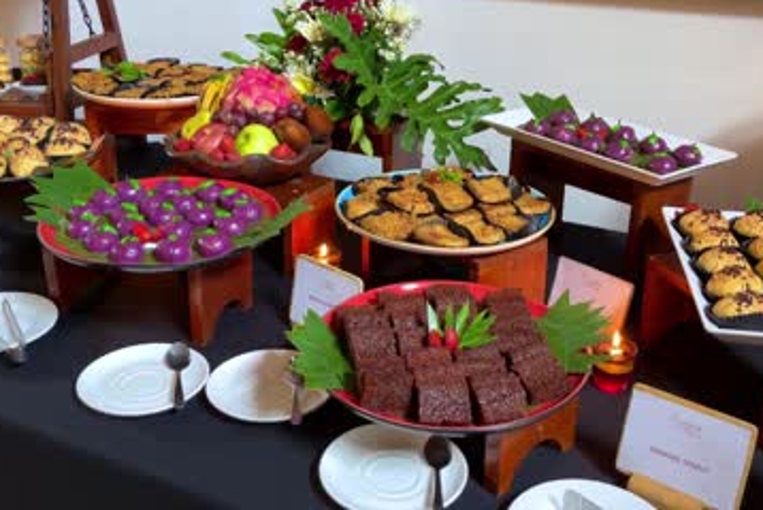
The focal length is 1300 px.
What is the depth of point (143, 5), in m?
3.14
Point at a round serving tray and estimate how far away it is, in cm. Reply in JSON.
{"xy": [450, 429], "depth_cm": 147.7}
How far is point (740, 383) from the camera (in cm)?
172.3
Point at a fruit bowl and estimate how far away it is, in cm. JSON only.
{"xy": [248, 163], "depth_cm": 194.7}
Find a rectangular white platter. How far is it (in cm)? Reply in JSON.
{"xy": [604, 163], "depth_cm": 192.3}
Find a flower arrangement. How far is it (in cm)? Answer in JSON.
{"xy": [369, 65], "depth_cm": 213.7}
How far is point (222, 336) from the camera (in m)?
1.84
